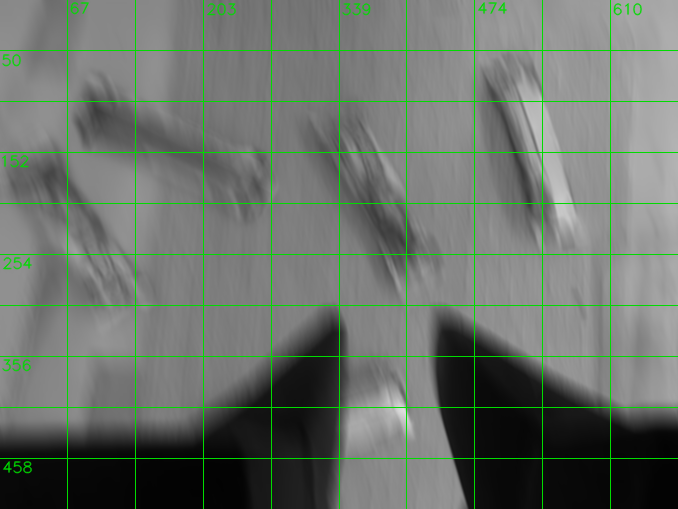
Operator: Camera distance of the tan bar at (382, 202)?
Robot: About 32.7 cm.
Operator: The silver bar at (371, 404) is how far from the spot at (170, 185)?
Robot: Roughly 21.0 cm.
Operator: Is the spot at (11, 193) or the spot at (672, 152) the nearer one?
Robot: That's the spot at (11, 193).
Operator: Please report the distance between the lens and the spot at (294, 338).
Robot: I'd estimate 32.9 cm.
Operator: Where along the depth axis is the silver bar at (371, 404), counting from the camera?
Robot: Roughly 32.1 cm.
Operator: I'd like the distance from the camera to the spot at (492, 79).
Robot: Around 35.6 cm.
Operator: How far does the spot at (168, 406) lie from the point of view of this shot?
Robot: The depth is 31.6 cm.
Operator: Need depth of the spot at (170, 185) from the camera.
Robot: That's 32.6 cm.
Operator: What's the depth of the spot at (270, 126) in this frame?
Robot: Depth: 33.8 cm.
